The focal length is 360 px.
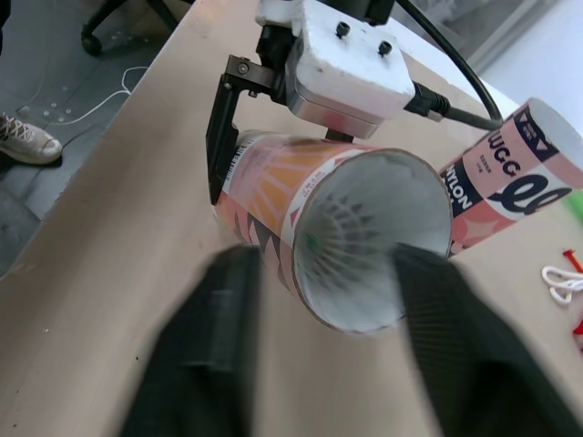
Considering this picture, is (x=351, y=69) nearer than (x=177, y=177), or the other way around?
(x=351, y=69)

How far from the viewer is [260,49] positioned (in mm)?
176

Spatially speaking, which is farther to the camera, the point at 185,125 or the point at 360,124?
the point at 185,125

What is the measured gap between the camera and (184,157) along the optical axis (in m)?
0.253

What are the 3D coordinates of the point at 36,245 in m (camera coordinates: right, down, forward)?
(-0.129, 0.013, 0.178)

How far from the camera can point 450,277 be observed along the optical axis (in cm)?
7.6

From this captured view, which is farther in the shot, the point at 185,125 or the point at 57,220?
the point at 185,125

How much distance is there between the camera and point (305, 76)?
13.1cm

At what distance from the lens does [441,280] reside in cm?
7.5

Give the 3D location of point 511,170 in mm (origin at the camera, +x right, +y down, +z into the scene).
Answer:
(149, -33, 242)

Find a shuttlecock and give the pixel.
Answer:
[351, 223]

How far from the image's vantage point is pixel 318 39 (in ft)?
0.429

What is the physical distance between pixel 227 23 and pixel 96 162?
0.227 meters

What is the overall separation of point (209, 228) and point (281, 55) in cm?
11.7

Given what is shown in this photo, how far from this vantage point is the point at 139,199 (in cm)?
21.9

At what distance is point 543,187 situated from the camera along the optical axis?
0.785ft

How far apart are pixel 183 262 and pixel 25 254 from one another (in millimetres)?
78

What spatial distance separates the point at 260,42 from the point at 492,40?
111.5 centimetres
